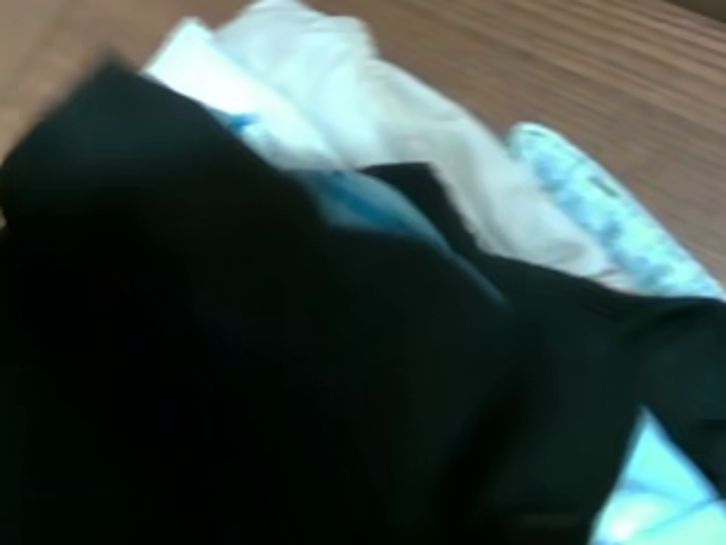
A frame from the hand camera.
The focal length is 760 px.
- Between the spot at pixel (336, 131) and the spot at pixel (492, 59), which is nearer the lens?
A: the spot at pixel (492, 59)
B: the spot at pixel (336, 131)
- B
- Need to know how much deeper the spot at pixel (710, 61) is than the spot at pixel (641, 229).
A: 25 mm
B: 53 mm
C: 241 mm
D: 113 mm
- B
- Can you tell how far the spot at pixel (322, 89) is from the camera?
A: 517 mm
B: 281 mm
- B
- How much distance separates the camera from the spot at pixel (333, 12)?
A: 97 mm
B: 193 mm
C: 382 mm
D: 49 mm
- C
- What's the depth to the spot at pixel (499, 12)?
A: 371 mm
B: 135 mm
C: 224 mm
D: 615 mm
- A
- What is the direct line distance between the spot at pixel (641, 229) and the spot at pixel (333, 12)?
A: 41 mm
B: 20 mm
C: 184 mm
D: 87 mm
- C
